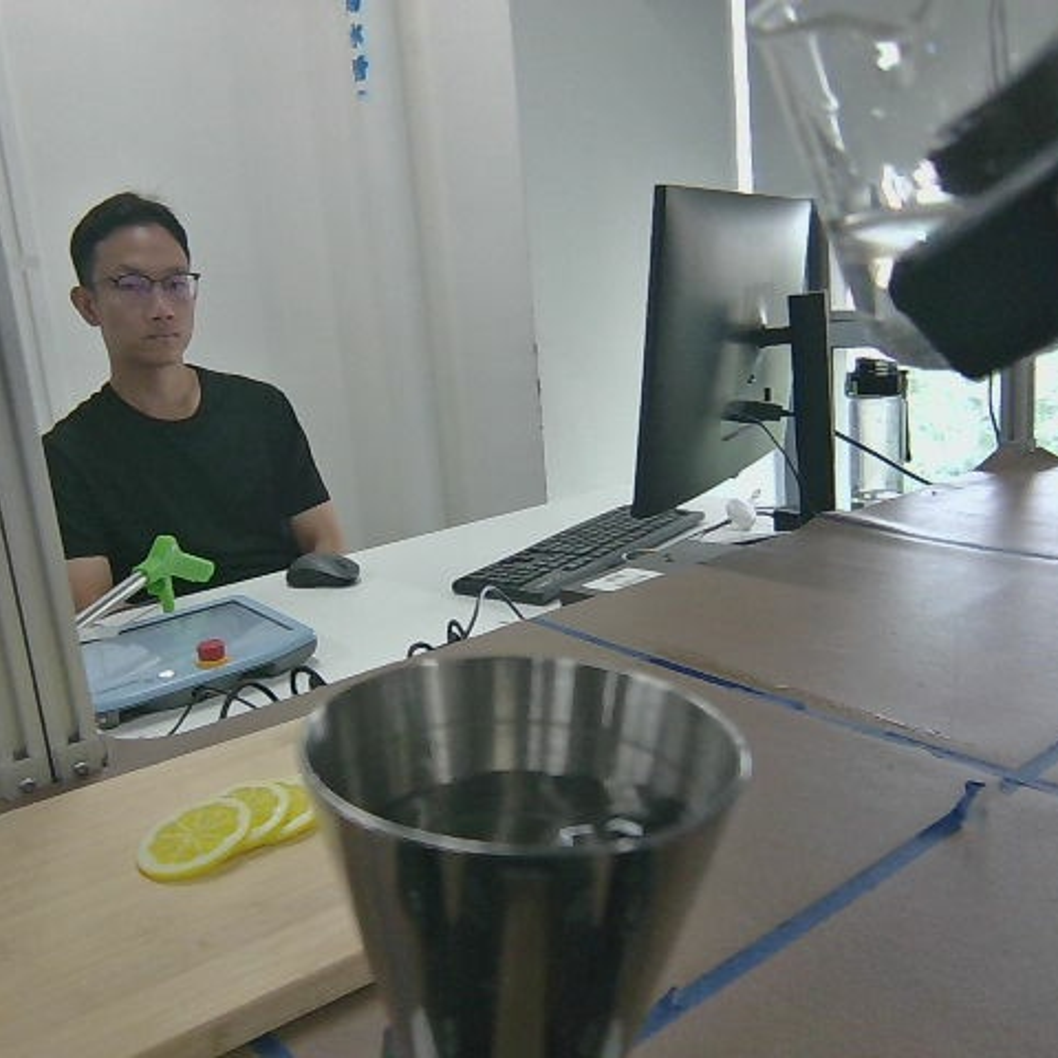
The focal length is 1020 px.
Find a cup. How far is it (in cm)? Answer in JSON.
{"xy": [521, 810], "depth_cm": 13.9}
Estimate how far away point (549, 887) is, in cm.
9.4
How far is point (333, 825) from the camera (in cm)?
10.1
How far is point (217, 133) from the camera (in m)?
2.631
